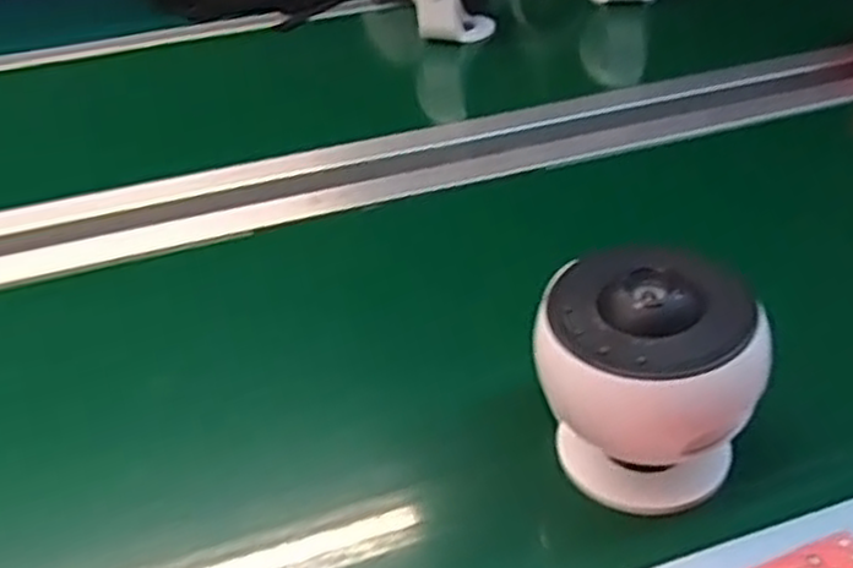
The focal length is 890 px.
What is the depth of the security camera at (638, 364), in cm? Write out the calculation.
Opposite edges: (652, 246), (652, 516)
Physical size ≈ 14.1 cm
Apparent size = 516 − 246 = 270 px
Depth = focal length × physical size ÷ apparent size = 890 × 14.1 ÷ 270 = 46.5 cm
